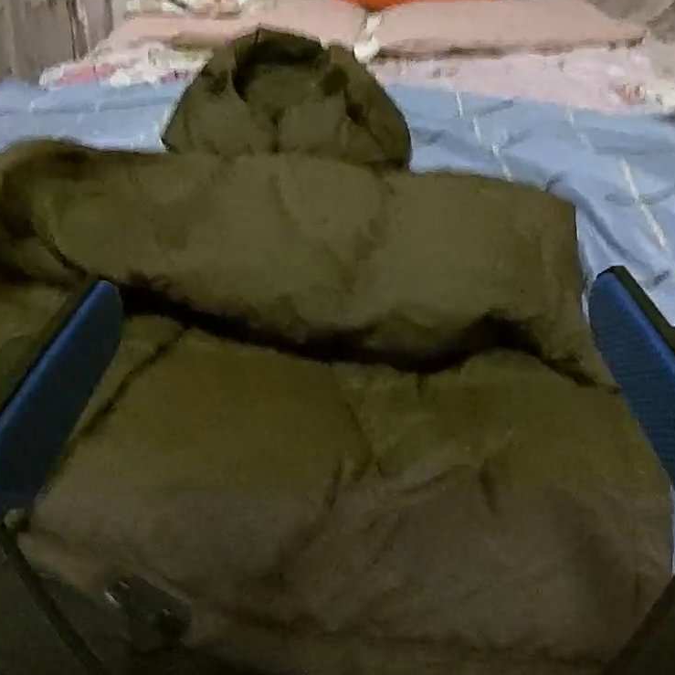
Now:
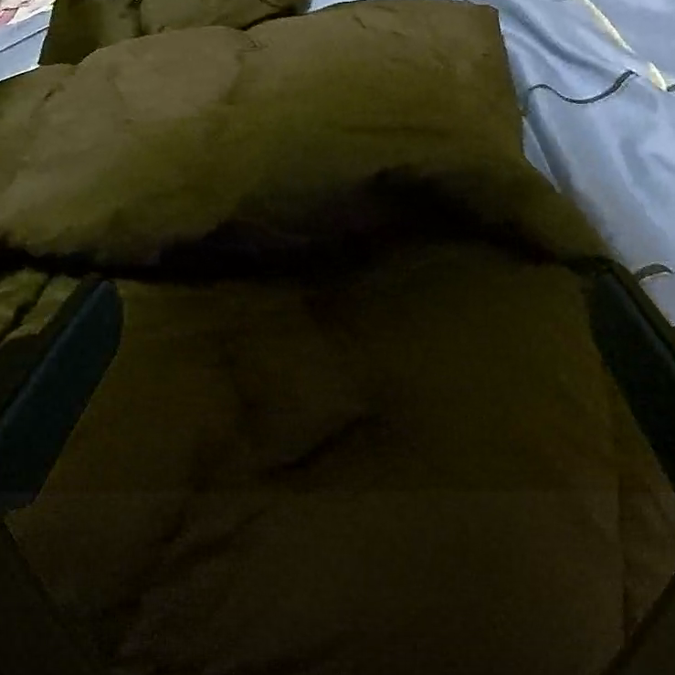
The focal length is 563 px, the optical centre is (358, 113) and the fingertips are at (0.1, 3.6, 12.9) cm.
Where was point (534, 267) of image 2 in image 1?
[582, 387]
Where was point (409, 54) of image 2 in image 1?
[510, 230]
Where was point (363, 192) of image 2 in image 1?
[471, 324]
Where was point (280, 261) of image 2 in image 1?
[397, 360]
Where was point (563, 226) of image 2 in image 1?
[608, 367]
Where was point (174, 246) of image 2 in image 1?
[324, 333]
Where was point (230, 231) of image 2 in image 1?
[372, 331]
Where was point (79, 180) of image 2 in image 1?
[246, 262]
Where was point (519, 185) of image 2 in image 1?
[579, 336]
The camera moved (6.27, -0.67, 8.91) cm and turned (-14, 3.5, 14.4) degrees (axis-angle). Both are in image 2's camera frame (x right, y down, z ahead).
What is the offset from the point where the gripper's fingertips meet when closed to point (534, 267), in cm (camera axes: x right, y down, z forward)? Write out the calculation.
Match in image 1: (582, 387)
Lens distortion: too large to triangulate
Depth ≈ 19.2 cm
Right of the camera ≈ 6.4 cm
Down from the camera ≈ 5.6 cm
From the fingertips = (right, down, depth) - fingertips = (6.4, 5.6, 19.2) - (0.1, 3.6, 12.9) = (6.3, 2.0, 6.3) cm
Would closing now pinch that exact spot? no
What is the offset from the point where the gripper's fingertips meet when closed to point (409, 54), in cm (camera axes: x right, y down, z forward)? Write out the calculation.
Match in image 1: (510, 230)
Lens distortion: too large to triangulate
Depth ≈ 31.4 cm
Right of the camera = (x - centre x) · depth / focal length = (409 - 358) · 31.4 / 563 = 2.8 cm
Down from the camera = (y - centre y) · depth / focal length = (54 - 113) · 31.4 / 563 = -3.3 cm
From the fingertips = (right, down, depth) - fingertips = (2.8, -3.3, 31.4) - (0.1, 3.6, 12.9) = (2.7, -6.9, 18.5) cm
Would closing now pinch that exact spot? no
